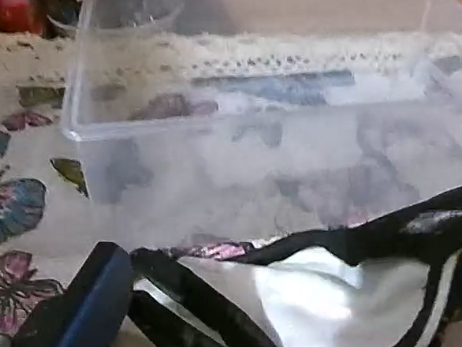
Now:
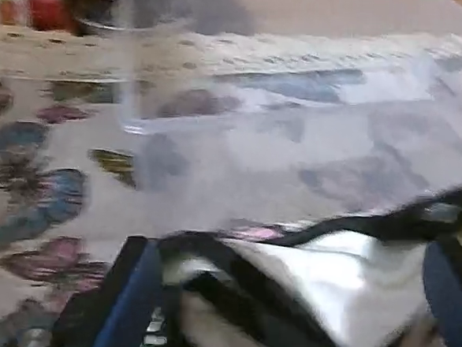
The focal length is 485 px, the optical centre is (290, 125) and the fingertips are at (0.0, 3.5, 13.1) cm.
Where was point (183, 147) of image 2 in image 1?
[146, 155]
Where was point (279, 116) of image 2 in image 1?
[256, 119]
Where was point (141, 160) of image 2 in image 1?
[95, 170]
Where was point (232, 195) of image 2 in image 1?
[200, 207]
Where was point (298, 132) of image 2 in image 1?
[276, 137]
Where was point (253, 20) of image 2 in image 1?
[235, 19]
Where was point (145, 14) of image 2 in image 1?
[119, 14]
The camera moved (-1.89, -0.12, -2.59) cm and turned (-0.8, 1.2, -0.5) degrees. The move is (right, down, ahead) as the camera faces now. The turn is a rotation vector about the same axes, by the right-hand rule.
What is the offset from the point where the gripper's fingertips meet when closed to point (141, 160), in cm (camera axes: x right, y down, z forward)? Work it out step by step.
In image 1: (95, 170)
Lens distortion: too large to triangulate
Depth by eye ≈ 20.1 cm
Right of the camera ≈ -6.4 cm
Down from the camera ≈ 1.5 cm
Offset = (right, down, depth) − fingertips = (-6.4, 1.5, 20.1) − (0.0, 3.5, 13.1) = (-6.4, -2.0, 7.0) cm
Would closing now pinch that exact spot? no
